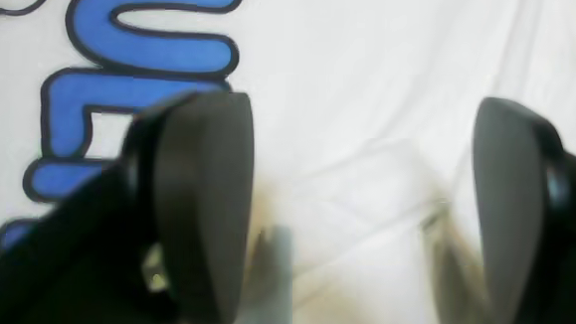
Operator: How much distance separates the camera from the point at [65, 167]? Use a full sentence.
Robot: Measured from the camera, the point at [65, 167] is 21.0 centimeters away.
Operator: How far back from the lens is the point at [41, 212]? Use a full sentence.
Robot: The depth of the point at [41, 212] is 20.8 centimeters.
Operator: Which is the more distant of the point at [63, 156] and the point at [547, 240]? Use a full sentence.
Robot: Out of the point at [63, 156] and the point at [547, 240], the one further from the camera is the point at [63, 156].
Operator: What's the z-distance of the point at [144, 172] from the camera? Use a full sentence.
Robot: The camera is separated from the point at [144, 172] by 8.9 centimeters.
